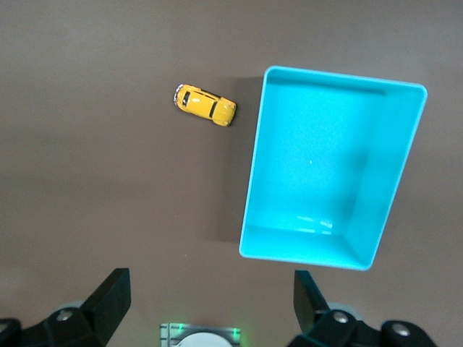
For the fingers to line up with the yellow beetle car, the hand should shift 5.4 cm left.
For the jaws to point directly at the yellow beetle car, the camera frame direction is up.
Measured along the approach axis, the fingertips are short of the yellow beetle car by 33.5 cm.
